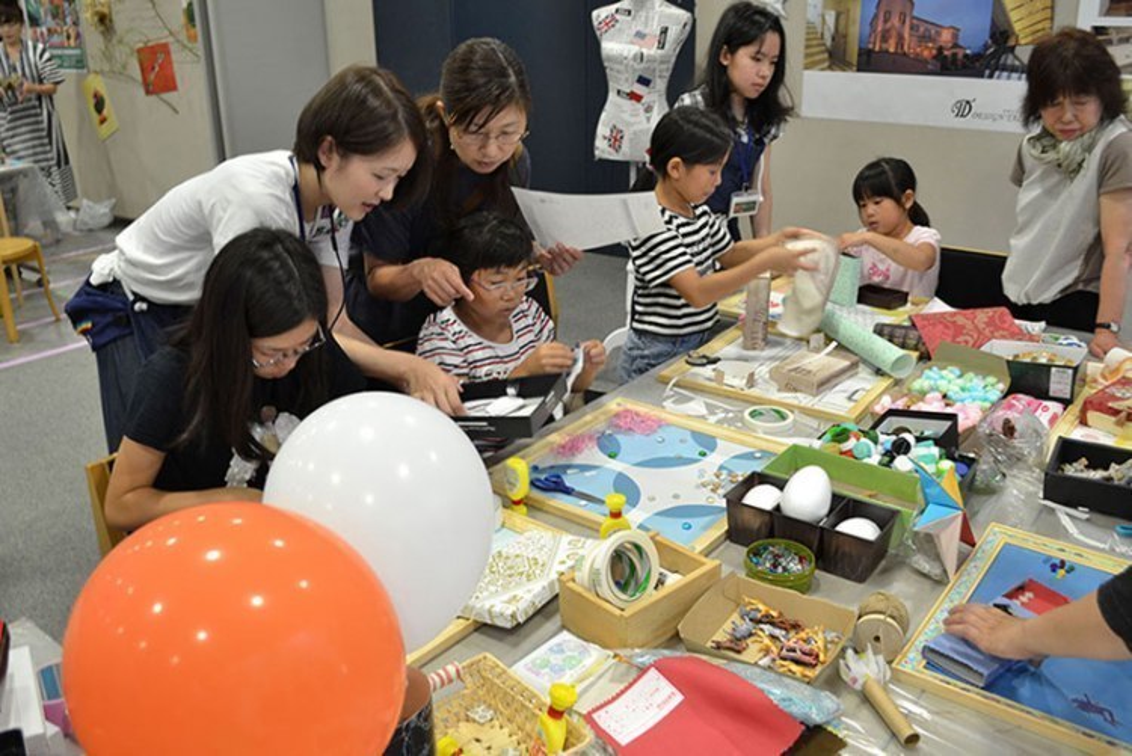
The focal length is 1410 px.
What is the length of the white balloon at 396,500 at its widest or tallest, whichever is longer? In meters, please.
0.27
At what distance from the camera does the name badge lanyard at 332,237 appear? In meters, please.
2.38
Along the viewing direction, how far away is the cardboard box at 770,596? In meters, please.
1.88
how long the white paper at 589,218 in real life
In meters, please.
0.25
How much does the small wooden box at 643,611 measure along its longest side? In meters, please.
0.21
